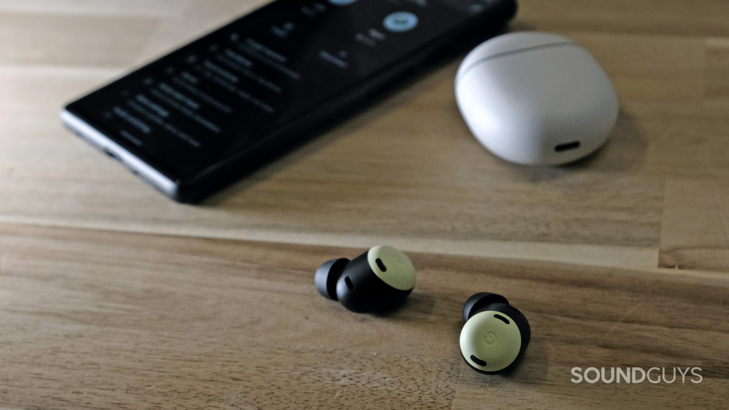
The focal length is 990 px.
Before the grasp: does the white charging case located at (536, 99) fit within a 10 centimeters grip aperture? Yep
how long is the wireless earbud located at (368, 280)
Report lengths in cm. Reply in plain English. Probably 2.8 centimeters.
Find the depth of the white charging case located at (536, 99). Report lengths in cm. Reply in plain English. About 31.9 centimeters from the camera.
